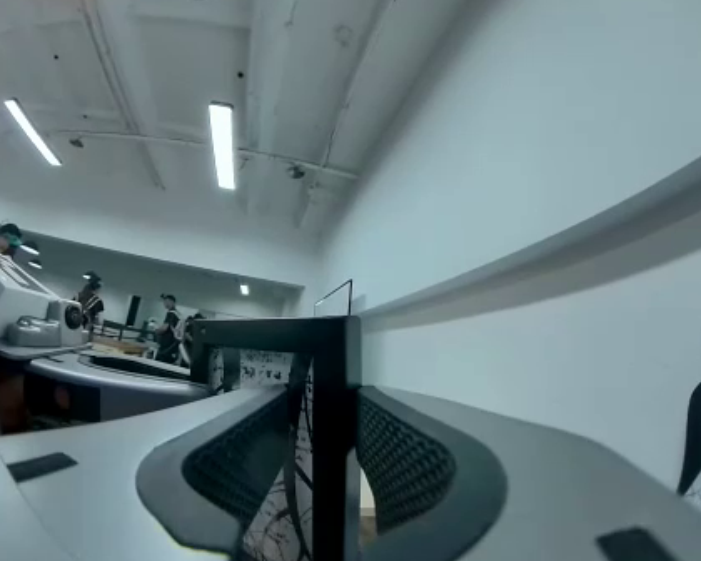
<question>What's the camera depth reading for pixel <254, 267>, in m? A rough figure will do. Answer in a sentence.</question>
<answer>I'd estimate 3.7 m.</answer>
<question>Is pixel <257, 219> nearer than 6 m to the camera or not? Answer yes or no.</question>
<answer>yes</answer>
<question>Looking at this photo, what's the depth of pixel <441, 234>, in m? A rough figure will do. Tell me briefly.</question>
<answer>Approximately 1.2 m.</answer>
